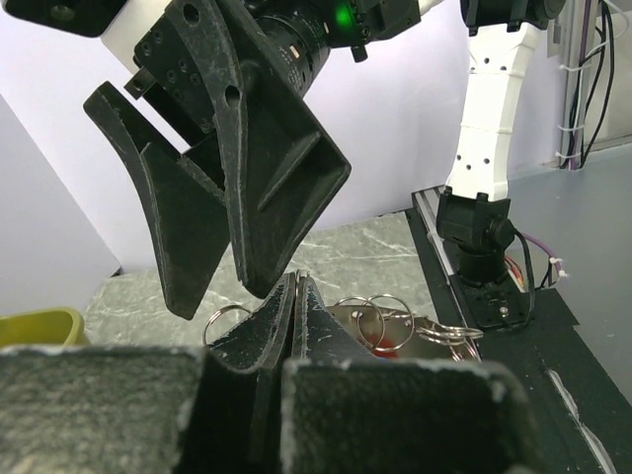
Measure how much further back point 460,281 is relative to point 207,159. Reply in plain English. Around 35.1 cm, I think.
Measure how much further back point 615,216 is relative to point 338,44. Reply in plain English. Around 32.5 cm, I think.
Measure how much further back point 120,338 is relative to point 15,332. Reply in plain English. Around 15.8 cm, I think.
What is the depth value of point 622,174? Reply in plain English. Around 67.3 cm.
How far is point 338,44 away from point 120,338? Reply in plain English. They're about 65.6 cm apart.
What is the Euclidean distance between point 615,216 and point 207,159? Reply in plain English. Around 65.0 cm, point to point.
